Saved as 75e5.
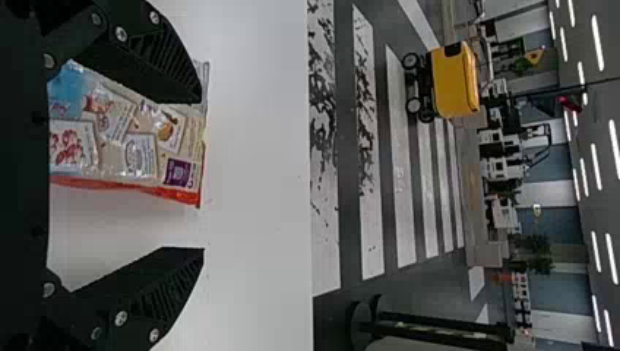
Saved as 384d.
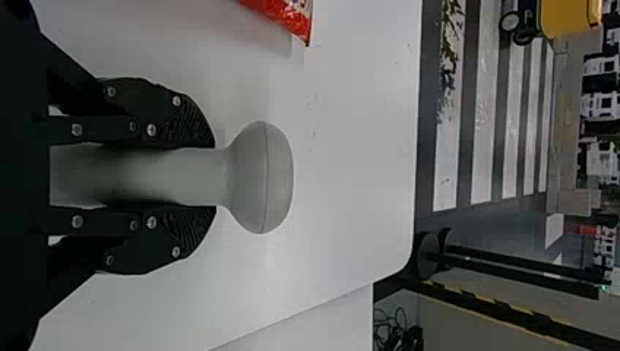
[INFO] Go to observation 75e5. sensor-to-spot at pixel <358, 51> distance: 2.7 metres.
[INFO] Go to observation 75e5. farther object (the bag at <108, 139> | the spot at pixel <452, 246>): The spot at pixel <452, 246>.
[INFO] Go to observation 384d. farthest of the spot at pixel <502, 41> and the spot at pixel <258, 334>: The spot at pixel <502, 41>.
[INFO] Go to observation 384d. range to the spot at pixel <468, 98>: 2.6 metres.
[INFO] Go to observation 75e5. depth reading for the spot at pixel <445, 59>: 3.4 metres.
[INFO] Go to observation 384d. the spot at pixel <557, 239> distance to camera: 6.2 metres.
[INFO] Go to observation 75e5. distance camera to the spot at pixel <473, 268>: 6.1 metres.
